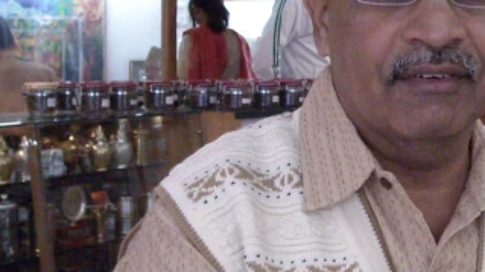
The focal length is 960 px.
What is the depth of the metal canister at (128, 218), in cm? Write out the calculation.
Endpoints: (126, 194), (126, 235)
Real size ≈ 16.0 cm
Size in pixels = 235 - 194 = 41 px
Distance = focal length · real size / size in pixels = 960 · 16.0 / 41 = 374.6 cm
